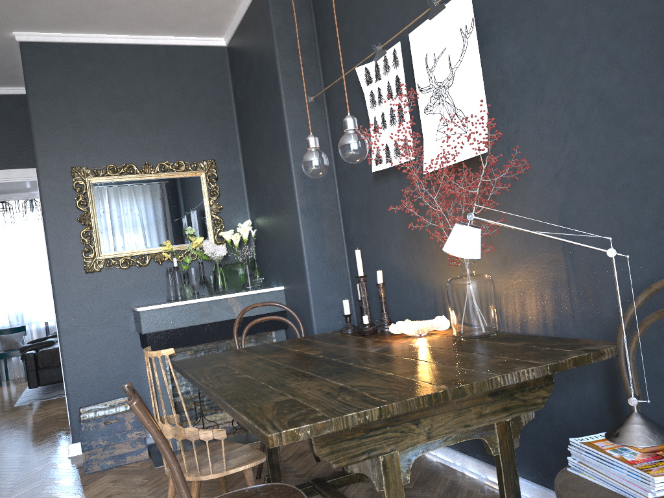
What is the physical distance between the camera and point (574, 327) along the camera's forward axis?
206 centimetres

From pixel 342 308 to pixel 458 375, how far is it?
2154mm

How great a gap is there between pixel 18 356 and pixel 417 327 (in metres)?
7.84

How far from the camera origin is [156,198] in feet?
14.3

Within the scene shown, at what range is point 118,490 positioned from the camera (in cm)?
318

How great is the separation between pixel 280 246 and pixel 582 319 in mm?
2392

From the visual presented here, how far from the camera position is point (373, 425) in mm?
1549

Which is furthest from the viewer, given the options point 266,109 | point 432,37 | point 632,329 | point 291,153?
point 266,109

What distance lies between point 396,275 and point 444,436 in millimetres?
1610

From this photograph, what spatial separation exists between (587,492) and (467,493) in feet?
4.06

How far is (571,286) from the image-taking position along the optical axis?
2.05m

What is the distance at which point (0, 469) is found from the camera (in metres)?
3.92

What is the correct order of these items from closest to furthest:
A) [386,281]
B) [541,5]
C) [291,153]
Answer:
[541,5] → [386,281] → [291,153]

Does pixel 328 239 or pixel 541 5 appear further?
pixel 328 239

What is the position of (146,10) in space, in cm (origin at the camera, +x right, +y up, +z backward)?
(-129, 172, -399)

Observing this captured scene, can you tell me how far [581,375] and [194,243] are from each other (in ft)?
9.96

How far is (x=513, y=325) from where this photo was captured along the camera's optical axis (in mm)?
2352

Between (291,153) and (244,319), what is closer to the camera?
(291,153)

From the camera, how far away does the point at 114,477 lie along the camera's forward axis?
3.42 meters

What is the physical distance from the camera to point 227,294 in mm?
4101

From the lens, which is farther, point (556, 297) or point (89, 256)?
point (89, 256)

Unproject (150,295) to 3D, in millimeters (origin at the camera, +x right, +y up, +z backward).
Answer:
(-1358, -279, -4309)

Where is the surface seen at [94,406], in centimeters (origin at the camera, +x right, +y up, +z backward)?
(-161, -100, -388)
